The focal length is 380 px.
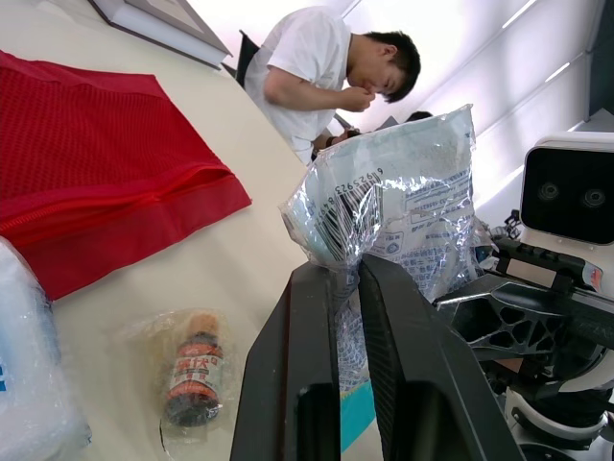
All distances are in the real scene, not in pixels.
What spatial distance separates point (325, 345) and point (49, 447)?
0.13 metres

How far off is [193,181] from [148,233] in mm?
97

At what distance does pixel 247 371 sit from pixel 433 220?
7.1 centimetres

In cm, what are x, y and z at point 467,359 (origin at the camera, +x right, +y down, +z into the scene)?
(2.7, 2.1, 6.2)

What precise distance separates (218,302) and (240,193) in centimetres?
15.5

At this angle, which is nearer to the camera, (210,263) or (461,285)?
(461,285)

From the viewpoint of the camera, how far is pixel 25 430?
126 mm

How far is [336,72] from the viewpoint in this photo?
1199mm

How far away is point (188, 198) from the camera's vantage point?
1.015ft

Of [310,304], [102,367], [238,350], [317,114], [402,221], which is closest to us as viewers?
[310,304]

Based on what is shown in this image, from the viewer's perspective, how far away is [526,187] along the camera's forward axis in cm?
16.3

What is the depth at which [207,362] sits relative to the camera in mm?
200

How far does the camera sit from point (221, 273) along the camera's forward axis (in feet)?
0.97

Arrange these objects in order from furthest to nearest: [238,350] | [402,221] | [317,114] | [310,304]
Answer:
[317,114]
[238,350]
[402,221]
[310,304]

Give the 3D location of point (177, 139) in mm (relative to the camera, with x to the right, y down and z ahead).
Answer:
(-126, -89, 365)

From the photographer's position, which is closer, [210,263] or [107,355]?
[107,355]

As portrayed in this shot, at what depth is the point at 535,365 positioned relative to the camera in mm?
133

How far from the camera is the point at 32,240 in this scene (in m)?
0.18

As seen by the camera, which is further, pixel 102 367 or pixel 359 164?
pixel 102 367

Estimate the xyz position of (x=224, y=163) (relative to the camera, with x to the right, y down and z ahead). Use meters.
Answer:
(-0.093, -0.075, 0.421)

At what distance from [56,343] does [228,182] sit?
25.9 cm

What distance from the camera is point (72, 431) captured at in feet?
0.46
